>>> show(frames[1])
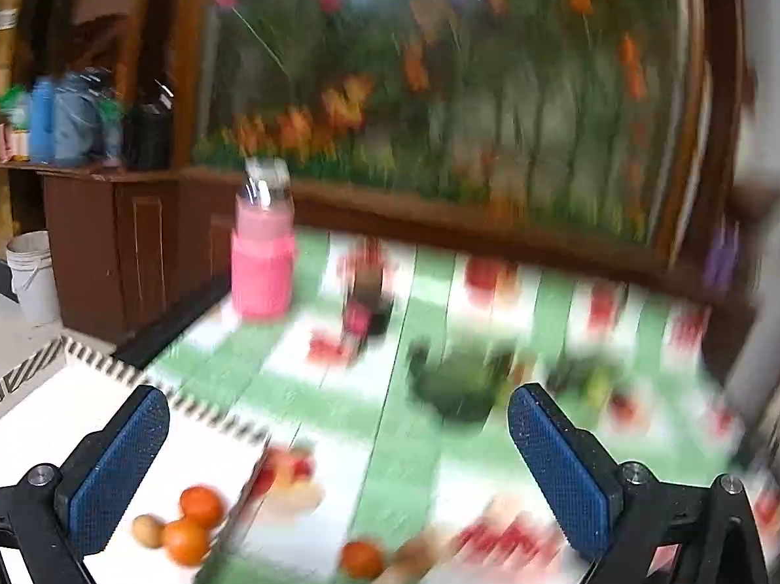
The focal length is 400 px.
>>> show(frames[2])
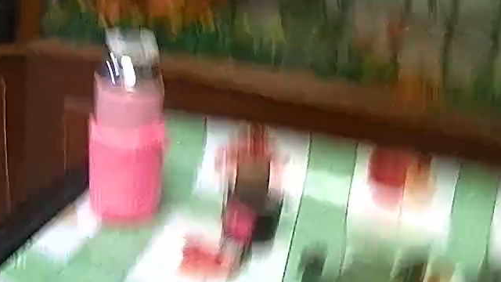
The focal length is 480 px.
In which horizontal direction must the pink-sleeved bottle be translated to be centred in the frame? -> Right.
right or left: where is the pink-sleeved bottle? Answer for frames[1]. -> Left.
